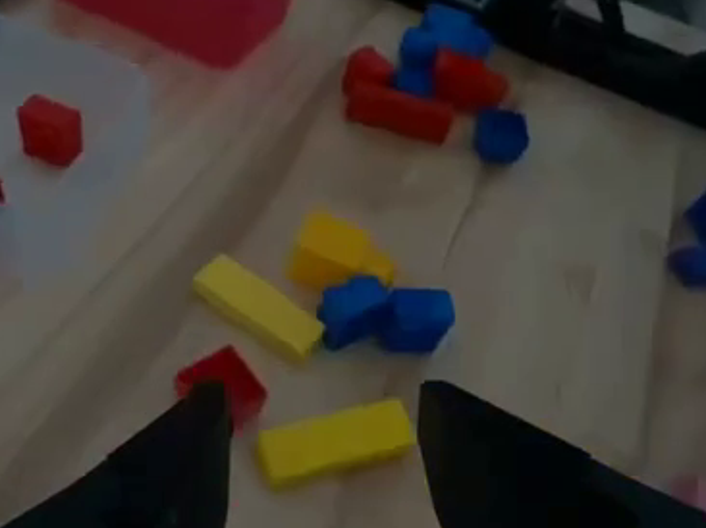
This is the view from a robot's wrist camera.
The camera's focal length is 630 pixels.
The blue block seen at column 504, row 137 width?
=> About 37 millimeters, judging by the image.
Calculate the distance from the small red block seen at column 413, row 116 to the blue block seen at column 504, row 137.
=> About 66 millimeters.
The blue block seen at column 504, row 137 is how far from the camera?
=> Roughly 443 millimeters.
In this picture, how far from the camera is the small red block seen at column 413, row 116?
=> 447 millimeters.
